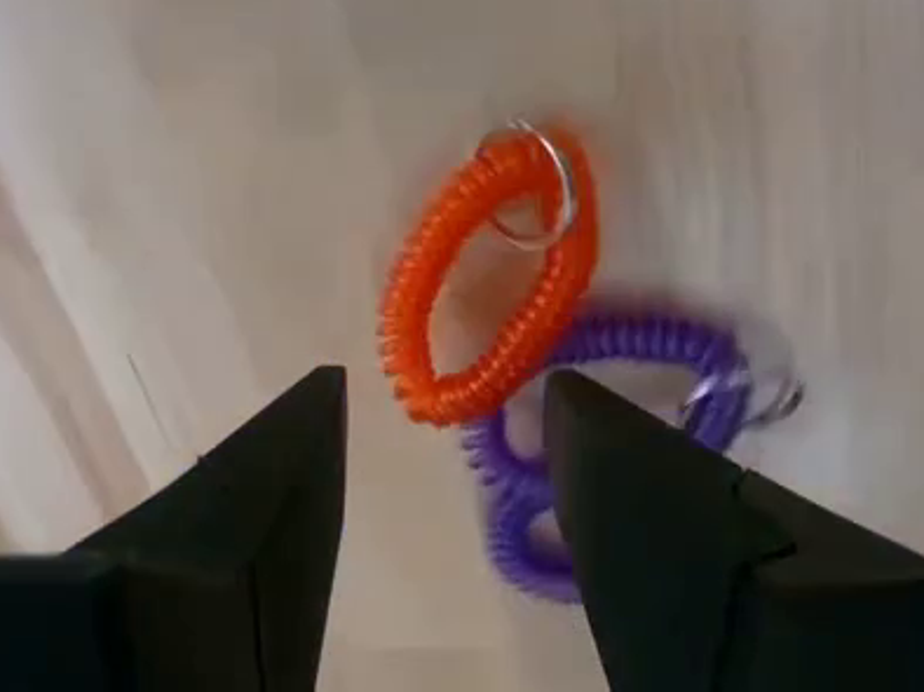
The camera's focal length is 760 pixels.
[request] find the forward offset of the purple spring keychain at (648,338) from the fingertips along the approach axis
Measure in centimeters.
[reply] 4.3 centimeters
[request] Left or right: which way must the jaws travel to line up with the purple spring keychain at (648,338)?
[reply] right
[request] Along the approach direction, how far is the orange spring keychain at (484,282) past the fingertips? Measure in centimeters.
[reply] 5.5 centimeters
